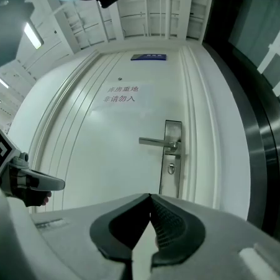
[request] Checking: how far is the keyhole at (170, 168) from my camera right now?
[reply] Close to 31.4 cm.
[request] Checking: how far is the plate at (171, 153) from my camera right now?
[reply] Close to 33.2 cm.
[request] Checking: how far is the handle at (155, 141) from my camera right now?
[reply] Close to 29.7 cm.
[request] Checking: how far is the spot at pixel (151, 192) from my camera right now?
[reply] Close to 30.0 cm.
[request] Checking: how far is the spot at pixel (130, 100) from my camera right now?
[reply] Close to 46.8 cm.
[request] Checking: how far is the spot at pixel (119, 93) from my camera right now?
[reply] Close to 50.0 cm.
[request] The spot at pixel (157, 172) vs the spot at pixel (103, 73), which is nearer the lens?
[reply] The spot at pixel (157, 172).
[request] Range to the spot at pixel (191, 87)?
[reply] 40.0 cm from the camera.
